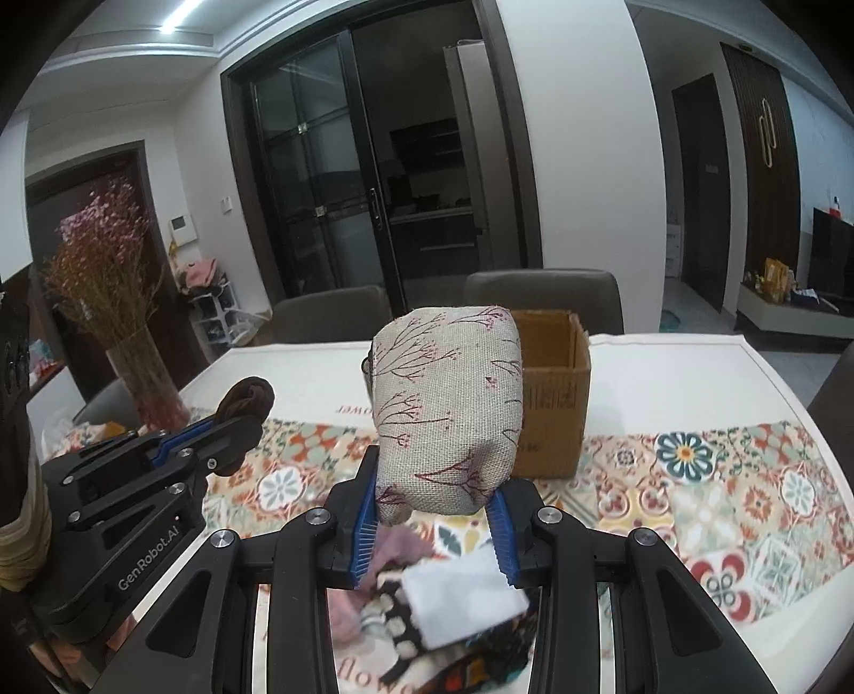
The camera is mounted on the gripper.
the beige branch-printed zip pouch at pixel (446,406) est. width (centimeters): 5.3
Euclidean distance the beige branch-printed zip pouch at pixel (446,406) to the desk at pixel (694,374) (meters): 0.574
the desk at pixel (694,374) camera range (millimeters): 446
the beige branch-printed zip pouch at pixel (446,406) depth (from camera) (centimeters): 10.4
